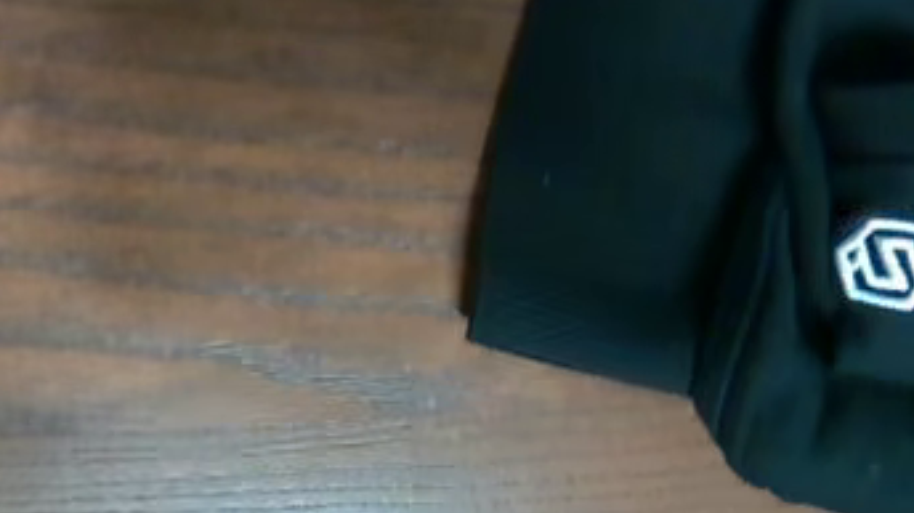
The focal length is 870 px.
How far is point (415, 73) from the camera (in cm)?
18.6
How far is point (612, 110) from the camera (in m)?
0.187
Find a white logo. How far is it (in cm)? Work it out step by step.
Position in the image: (891, 259)
Edges: (881, 307), (899, 221)
Apparent span = sqrt((899 - 881)^2 + (307 - 221)^2) = 88 px
Actual span ≈ 1.6 cm
Distance from the camera = focal length * actual span / apparent span = 870 * 1.6 / 88 = 15.8 cm
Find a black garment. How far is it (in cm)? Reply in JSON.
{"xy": [848, 49], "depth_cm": 17.6}
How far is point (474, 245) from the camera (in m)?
0.192
